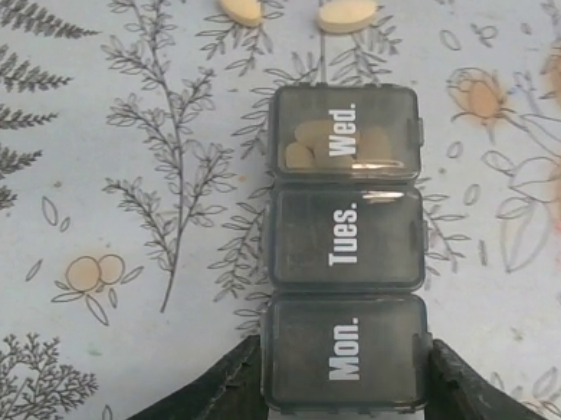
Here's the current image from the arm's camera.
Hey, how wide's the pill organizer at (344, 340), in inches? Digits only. 1.6
